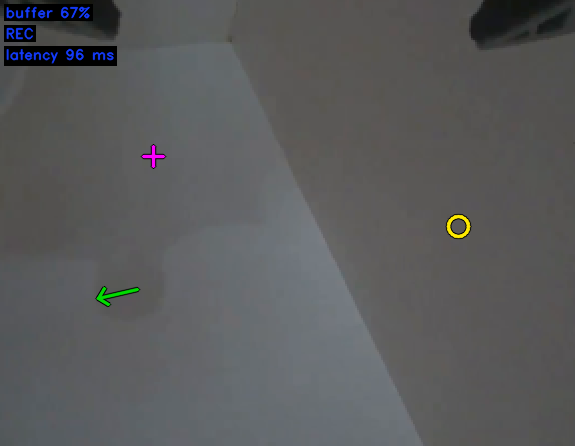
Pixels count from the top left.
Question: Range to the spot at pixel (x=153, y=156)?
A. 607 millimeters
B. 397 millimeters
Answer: B

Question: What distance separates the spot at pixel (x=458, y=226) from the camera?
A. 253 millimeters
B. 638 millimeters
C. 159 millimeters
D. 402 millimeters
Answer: A

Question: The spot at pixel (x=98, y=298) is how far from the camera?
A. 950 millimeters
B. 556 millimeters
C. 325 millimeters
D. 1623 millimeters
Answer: C

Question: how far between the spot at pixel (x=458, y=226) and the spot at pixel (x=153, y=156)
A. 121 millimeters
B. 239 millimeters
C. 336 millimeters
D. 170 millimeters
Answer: B

